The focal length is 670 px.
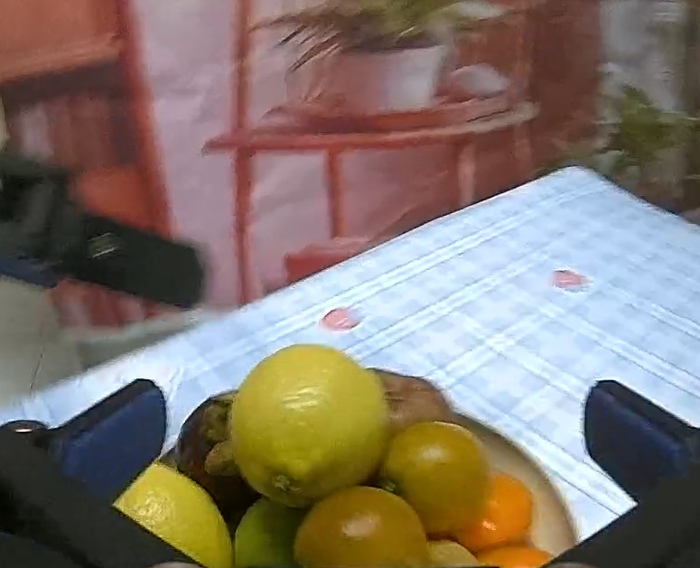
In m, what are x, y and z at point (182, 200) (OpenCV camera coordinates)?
(-0.225, -0.110, 0.881)

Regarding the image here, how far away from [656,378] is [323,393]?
22.6 centimetres

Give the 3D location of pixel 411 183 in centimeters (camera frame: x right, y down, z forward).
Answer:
(8.7, -14.1, 94.1)

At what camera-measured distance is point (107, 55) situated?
761 millimetres

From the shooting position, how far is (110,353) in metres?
0.97

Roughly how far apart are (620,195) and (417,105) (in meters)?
0.39

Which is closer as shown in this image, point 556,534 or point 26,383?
point 556,534

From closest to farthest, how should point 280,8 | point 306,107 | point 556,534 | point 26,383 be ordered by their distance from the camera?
point 556,534 → point 280,8 → point 306,107 → point 26,383

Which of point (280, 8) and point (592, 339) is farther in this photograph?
point (280, 8)

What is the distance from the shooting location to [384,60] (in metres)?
0.84

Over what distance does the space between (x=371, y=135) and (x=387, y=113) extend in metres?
0.04

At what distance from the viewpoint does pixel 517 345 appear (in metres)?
0.40

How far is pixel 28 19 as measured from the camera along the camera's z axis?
0.72m

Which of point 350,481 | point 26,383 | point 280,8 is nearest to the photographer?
point 350,481

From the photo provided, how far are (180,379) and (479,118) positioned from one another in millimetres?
661

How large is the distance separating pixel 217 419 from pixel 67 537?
8.05 inches

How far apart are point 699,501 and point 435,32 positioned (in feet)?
2.79

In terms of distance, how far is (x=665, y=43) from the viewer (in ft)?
2.94

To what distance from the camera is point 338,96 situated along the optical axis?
33.80 inches

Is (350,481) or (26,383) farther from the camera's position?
(26,383)

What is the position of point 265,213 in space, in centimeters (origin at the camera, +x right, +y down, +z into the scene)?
(-11.8, -9.7, 92.6)

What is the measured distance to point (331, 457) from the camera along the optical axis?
0.21 metres

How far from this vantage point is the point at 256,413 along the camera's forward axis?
0.734 feet
